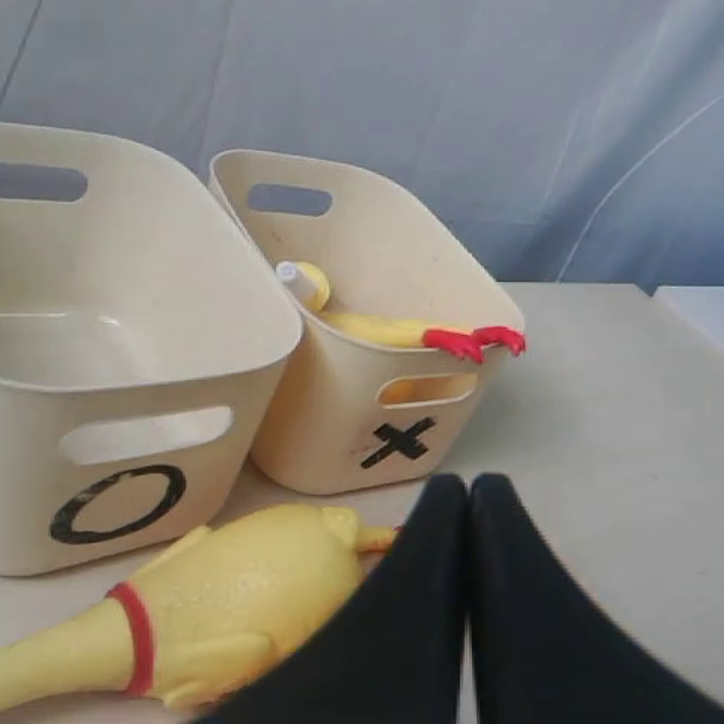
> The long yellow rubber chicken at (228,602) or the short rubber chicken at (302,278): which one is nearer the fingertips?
the long yellow rubber chicken
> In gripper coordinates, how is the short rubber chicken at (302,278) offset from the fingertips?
left 10.6 cm, down 6.7 cm and forward 36.1 cm
